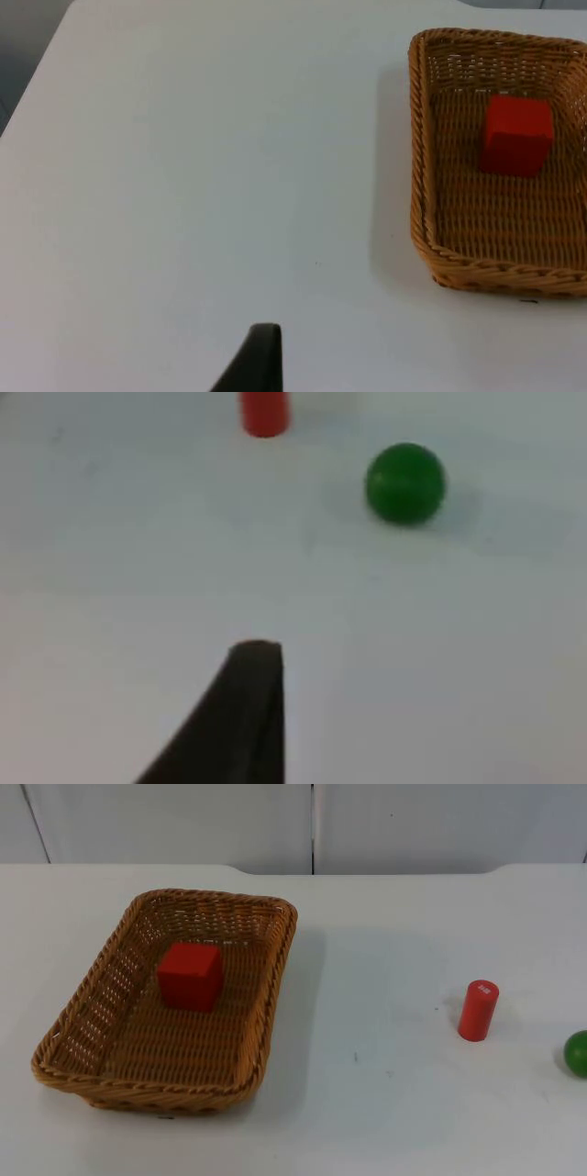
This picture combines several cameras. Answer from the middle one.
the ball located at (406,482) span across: 4.3 centimeters
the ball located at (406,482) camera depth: 45.7 centimeters
